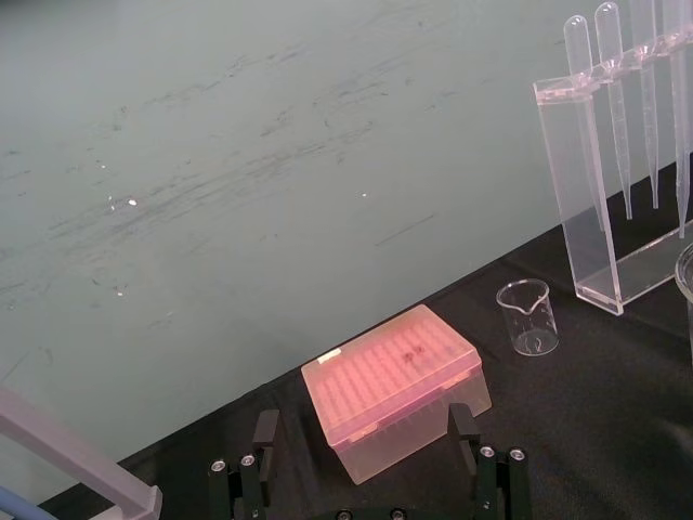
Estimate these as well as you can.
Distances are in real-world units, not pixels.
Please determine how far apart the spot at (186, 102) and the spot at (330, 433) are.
Best guess: 46.6 cm.
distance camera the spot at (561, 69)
Roughly 70.3 cm.
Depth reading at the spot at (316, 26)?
Close to 57.4 cm.
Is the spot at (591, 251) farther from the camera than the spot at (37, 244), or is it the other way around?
The spot at (37, 244), by depth.
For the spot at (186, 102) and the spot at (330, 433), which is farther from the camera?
I think the spot at (186, 102).
